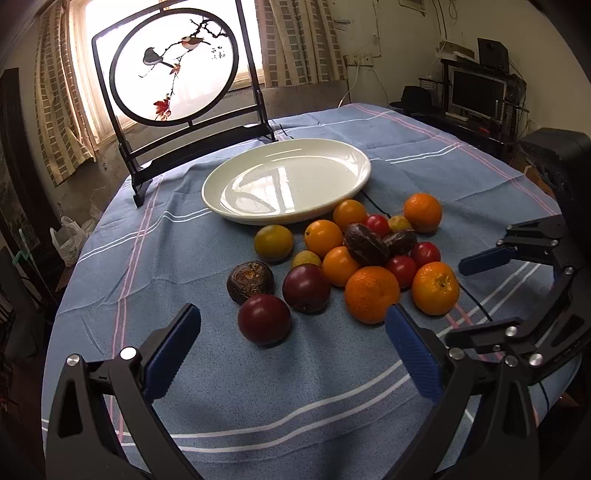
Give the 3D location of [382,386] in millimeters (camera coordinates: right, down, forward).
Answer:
(62, 98, 124)

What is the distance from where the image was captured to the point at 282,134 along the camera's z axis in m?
0.575

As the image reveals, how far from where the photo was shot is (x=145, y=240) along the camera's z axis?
30.4 centimetres

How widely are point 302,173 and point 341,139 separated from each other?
0.204 m

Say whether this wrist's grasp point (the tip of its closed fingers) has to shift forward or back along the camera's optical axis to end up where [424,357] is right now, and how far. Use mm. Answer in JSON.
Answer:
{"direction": "back", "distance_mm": 62}

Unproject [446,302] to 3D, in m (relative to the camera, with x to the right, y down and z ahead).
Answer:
(0.118, 0.045, 0.140)

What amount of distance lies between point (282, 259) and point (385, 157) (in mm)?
309

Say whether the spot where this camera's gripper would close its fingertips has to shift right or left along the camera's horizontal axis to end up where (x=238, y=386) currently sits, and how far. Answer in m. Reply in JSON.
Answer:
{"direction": "left", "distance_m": 0.040}

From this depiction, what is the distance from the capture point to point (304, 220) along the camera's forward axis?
0.834ft

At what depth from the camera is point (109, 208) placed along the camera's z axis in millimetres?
427

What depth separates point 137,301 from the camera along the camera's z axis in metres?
0.212

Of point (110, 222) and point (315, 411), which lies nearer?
point (315, 411)

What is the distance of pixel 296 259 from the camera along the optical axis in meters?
0.207

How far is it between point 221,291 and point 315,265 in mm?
98

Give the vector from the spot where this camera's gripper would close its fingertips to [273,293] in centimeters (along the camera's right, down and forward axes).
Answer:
(-1.7, 1.1, 7.2)

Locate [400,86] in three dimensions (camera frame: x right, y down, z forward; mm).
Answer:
(719, -1037, 1110)

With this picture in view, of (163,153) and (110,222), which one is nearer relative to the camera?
(110,222)

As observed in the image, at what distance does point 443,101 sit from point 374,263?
1697 mm

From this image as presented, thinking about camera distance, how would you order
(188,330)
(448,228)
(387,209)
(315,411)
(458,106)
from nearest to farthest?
(188,330), (315,411), (448,228), (387,209), (458,106)

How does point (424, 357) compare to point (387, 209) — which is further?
point (387, 209)

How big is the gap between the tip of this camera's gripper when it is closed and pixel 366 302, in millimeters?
57

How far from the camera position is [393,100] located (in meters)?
1.169

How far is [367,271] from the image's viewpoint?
16.1cm

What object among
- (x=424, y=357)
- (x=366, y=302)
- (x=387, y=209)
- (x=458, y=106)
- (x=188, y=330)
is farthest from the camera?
(x=458, y=106)

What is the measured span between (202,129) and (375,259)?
3.891ft

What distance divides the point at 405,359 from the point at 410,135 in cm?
55.0

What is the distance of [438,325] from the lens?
0.146 metres
